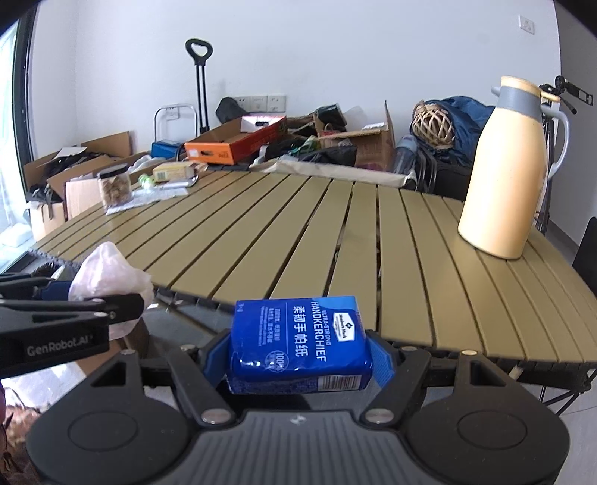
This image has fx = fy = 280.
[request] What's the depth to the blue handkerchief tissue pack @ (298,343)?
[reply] 12.3cm.
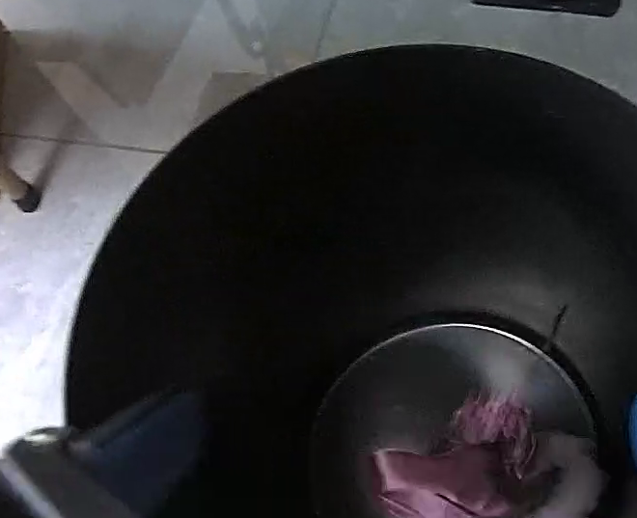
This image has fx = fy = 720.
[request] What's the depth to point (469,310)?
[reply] 44.3cm.
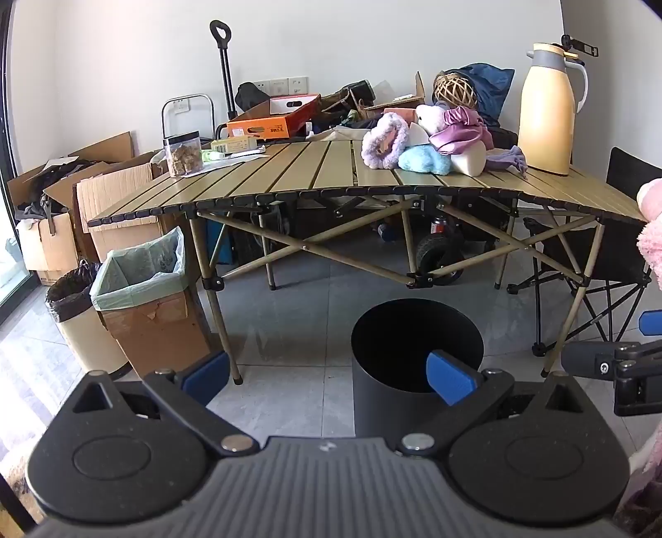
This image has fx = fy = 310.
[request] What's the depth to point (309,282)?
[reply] 112.2cm.
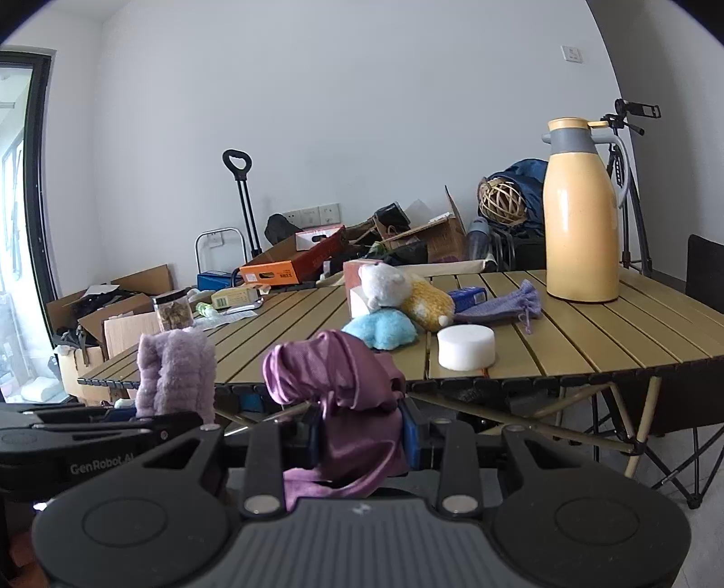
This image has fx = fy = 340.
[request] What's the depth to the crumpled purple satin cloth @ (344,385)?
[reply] 10.8cm.
